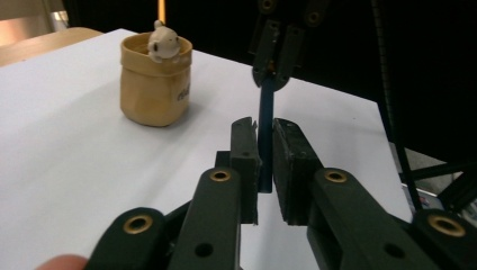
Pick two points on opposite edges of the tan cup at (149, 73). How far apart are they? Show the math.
Real span ≈ 6.8 cm
Edges: (122, 73), (190, 73)
Span in the image = 190 − 122 = 68 px
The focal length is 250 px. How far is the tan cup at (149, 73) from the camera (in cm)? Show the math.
Depth = focal length × real span ÷ span in the image = 250 × 6.8 ÷ 68 = 25.0 cm
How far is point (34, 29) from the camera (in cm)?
146.0
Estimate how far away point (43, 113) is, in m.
0.252
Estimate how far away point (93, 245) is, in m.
0.162
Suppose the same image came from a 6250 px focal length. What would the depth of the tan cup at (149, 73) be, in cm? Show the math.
Depth = focal length × real span ÷ span in the image = 6250 × 6.8 ÷ 68 = 625.0 cm
